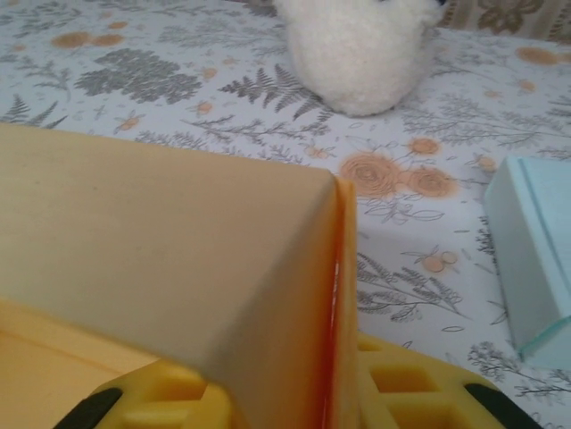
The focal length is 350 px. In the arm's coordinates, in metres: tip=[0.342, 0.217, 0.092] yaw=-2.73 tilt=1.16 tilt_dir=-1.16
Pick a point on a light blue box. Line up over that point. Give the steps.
Light blue box: pixel (535, 242)
Spot straight below the gripper: (292, 347)
Gap right in the picture ≈ 0.116 m
Gap up in the picture ≈ 0.061 m
Picture right, in the arm's axes = (cos(yaw), sin(yaw)) = (cos(-2.73), sin(-2.73)) = (-0.916, -0.400)
Picture up, in the arm's axes = (-sin(yaw), cos(yaw)) = (0.400, -0.916)
Move = gap right × picture right + gap up × picture up = 0.116 × (-0.916, -0.400) + 0.061 × (0.400, -0.916) = (-0.082, -0.102) m
Target = tip + move = (0.342, 0.217) + (-0.082, -0.102) = (0.260, 0.115) m
Distance to move = √((-0.082)² + (-0.102)²) = 0.131 m
Already lined up (within 0.02 m)? 0.131 ≥ 0.02, so no
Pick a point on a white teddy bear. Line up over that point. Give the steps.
White teddy bear: pixel (357, 46)
Spot straight below the gripper: (292, 347)
Gap right in the picture ≈ 0.048 m
Gap up in the picture ≈ 0.204 m
Picture right, in the arm's axes = (cos(yaw), sin(yaw)) = (cos(-2.73), sin(-2.73)) = (-0.916, -0.400)
Picture up, in the arm's axes = (-sin(yaw), cos(yaw)) = (0.400, -0.916)
Move = gap right × picture right + gap up × picture up = 0.048 × (-0.916, -0.400) + 0.204 × (0.400, -0.916) = (0.038, -0.206) m
Target = tip + move = (0.342, 0.217) + (0.038, -0.206) = (0.380, 0.011) m
Distance to move = √(0.038² + (-0.206)²) = 0.209 m
Already lined up (within 0.02 m)? 0.209 ≥ 0.02, so no
